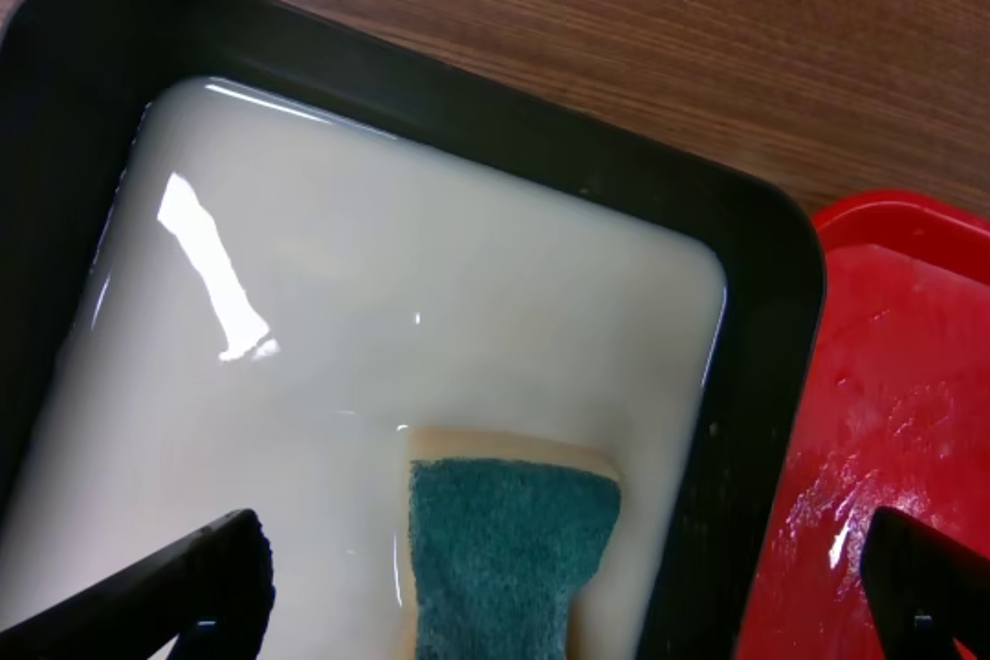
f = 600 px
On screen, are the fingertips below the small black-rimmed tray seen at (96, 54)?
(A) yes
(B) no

A

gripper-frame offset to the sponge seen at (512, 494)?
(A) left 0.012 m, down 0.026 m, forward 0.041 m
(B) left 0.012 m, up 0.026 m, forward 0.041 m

A

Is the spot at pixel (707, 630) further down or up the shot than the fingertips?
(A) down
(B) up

A

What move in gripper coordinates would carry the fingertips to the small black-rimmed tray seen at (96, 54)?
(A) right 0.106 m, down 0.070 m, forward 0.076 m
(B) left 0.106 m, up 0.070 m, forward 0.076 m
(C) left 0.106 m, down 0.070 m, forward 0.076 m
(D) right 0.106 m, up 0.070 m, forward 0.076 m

B

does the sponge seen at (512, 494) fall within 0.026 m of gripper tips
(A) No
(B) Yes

A

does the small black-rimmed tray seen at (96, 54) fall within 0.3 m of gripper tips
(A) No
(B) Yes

B

